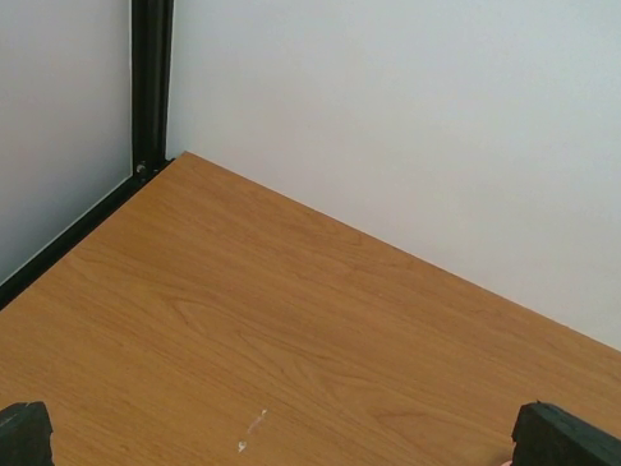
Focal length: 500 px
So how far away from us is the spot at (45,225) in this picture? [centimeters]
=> 49.1 centimeters
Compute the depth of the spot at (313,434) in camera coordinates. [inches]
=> 15.0 inches
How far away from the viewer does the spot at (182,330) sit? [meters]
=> 0.417 meters
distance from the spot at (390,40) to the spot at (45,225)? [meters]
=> 0.377 meters
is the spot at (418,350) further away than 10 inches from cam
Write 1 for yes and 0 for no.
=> 1
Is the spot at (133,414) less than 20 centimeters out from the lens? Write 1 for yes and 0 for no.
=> 0
